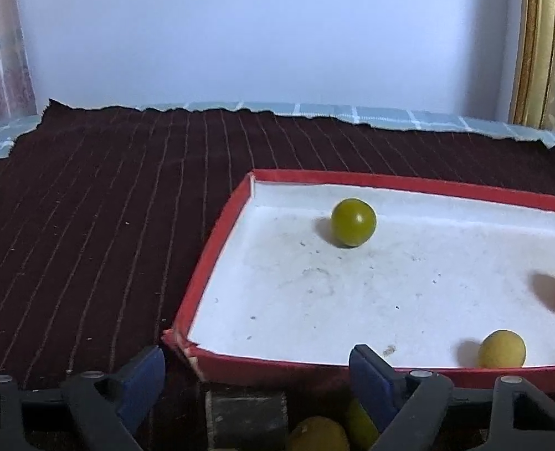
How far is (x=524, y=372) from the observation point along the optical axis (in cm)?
16.6

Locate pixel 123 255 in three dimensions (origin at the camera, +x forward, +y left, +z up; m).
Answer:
(0.293, 0.114, -0.021)

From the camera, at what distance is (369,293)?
26.0cm

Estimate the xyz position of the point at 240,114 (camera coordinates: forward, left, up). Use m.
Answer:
(0.569, 0.052, 0.156)

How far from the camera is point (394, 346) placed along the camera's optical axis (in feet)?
0.729

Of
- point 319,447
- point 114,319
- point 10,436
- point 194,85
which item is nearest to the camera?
point 10,436

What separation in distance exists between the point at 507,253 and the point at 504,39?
2.117 ft

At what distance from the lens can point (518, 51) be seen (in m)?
0.631

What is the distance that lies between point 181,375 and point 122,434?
0.476 ft

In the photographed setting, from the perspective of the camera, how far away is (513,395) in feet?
0.261

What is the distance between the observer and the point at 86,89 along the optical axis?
96.0 cm

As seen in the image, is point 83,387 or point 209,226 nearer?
point 83,387

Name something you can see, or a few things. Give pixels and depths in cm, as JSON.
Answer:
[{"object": "dark block", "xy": [246, 419], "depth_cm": 15.4}, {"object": "red tray", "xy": [205, 266], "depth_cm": 23.8}, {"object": "dark striped cloth", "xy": [39, 245], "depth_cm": 30.4}]

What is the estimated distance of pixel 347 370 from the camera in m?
0.171

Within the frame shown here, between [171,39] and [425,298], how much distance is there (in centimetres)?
83.8

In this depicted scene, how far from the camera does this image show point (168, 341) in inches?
7.25

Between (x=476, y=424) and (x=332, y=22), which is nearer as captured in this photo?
(x=476, y=424)

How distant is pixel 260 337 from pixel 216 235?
7.2 centimetres
